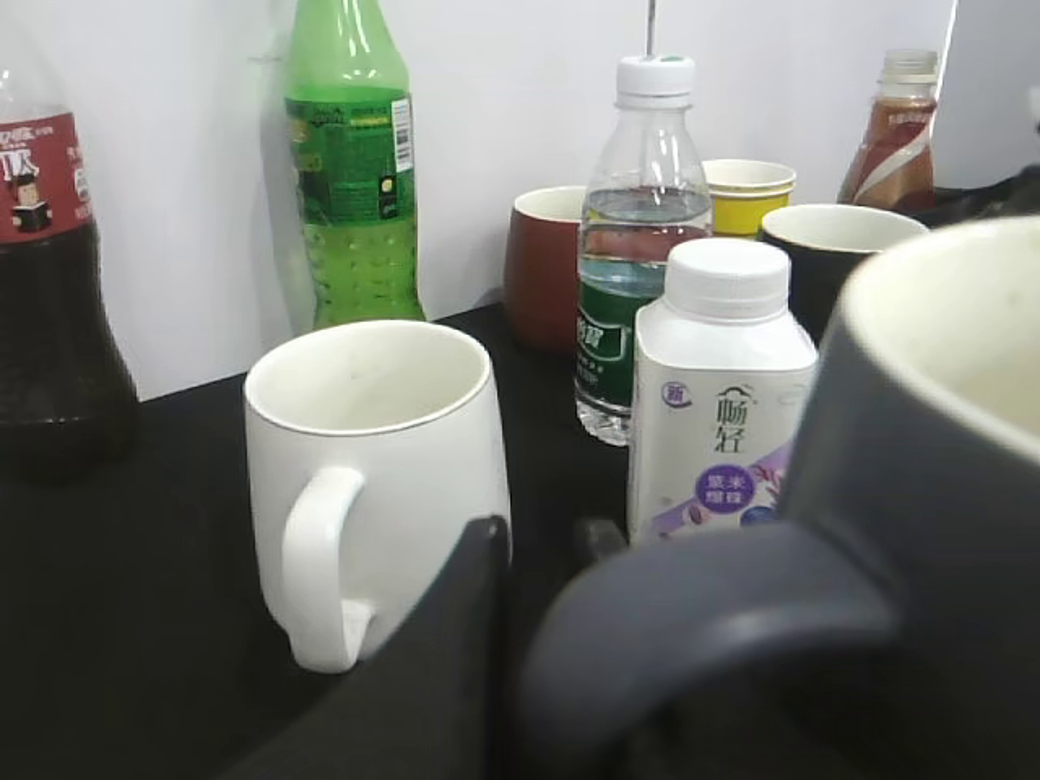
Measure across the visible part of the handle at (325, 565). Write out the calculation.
Real span ≈ 5.5 cm
Opposite edges: (318, 472), (333, 671)
Apparent span = √((333 − 318)² + (671 − 472)²) = 200 px
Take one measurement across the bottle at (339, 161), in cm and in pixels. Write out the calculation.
Real span ≈ 5.5 cm
Opposite edges: (296, 165), (413, 155)
Apparent span = √((413 − 296)² + (165 − 155)²) = 117 px
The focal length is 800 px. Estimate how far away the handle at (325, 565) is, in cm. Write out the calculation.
Distance from the camera = focal length × real span / apparent span = 800 × 5.5 / 200 = 22.0 cm
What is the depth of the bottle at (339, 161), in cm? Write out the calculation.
Distance from the camera = focal length × real span / apparent span = 800 × 5.5 / 117 = 37.6 cm
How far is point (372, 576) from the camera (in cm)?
24.2
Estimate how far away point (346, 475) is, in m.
0.226
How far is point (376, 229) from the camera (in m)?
0.390
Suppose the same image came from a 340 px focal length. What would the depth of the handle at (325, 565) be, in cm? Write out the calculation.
Distance from the camera = focal length × real span / apparent span = 340 × 5.5 / 200 = 9.3 cm
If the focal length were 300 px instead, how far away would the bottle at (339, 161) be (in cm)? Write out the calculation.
Distance from the camera = focal length × real span / apparent span = 300 × 5.5 / 117 = 14.1 cm
